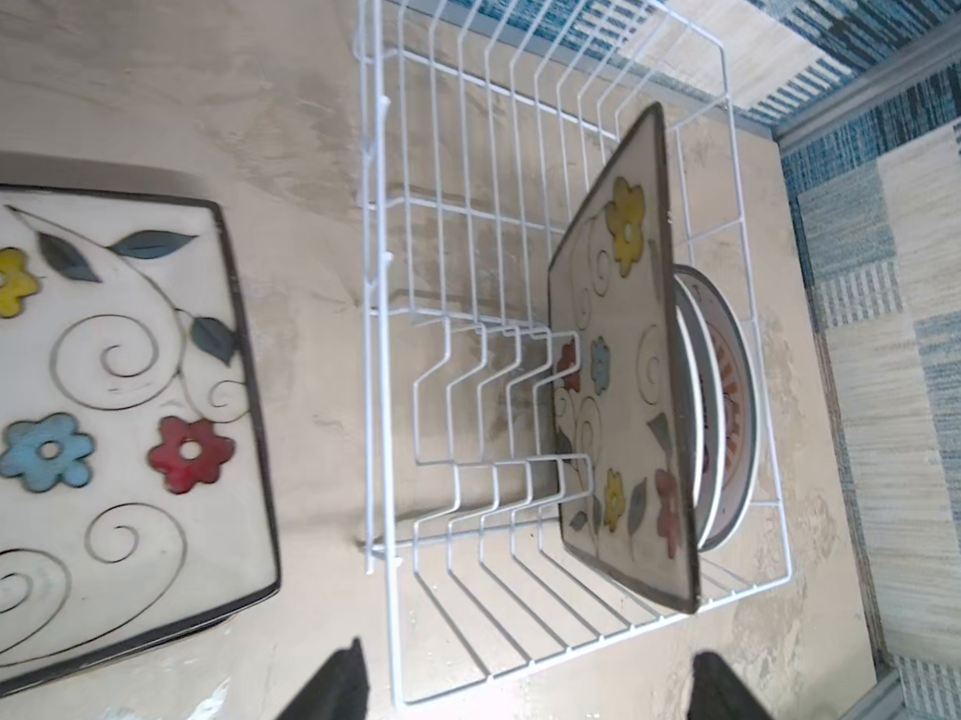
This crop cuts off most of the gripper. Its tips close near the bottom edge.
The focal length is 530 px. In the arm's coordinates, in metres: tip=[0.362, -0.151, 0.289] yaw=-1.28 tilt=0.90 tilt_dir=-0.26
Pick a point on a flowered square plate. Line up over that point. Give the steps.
Flowered square plate: at (43, 518)
Spot straight below the gripper: (278, 587)
Error right in the picture ≈ -0.103 m
Error up in the picture ≈ 0.033 m
Picture right, in the arm's axes = (cos(yaw), sin(yaw)) = (cos(-1.28), sin(-1.28)) = (0.287, -0.958)
Picture up, in the arm's axes = (-sin(yaw), cos(yaw)) = (0.958, 0.287)
Move = error right × picture right + error up × picture up = -0.103 × (0.287, -0.958) + 0.033 × (0.958, 0.287) = (0.002, 0.108) m
Goal = tip + move = (0.362, -0.151) + (0.002, 0.108) = (0.364, -0.043) m
Length of the move = √(0.002² + 0.108²) = 0.108 m
Lined up before moving (within 0.02 m)? 0.108 ≥ 0.02, so no
